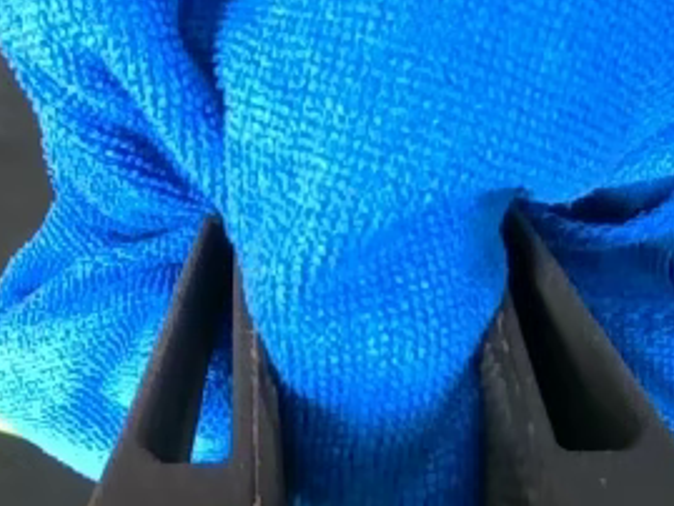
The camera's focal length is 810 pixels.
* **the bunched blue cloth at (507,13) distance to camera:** 7.6 centimeters
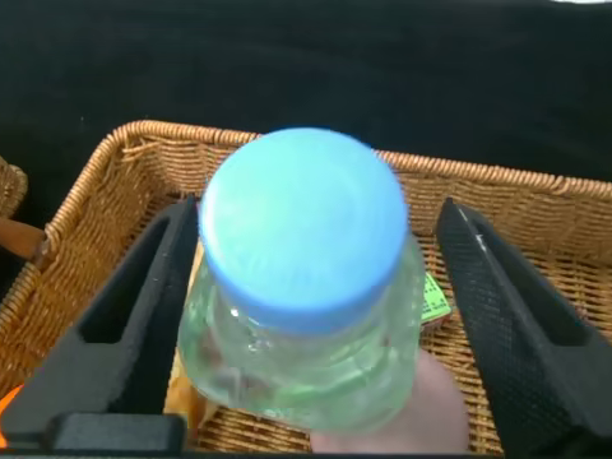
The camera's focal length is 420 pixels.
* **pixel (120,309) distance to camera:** 8.8 centimeters
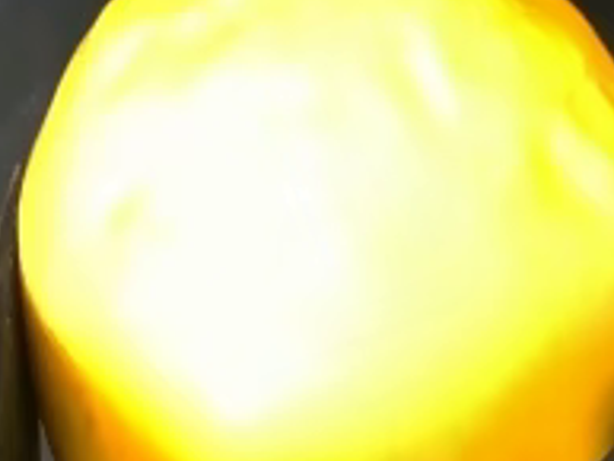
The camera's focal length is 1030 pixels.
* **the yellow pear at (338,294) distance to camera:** 8.6 centimeters
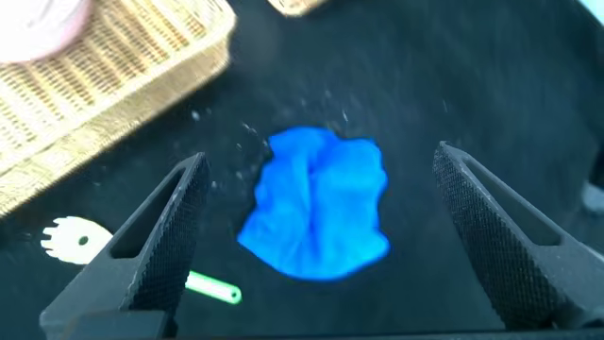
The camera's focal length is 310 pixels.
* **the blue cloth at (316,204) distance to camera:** 29.4 centimeters
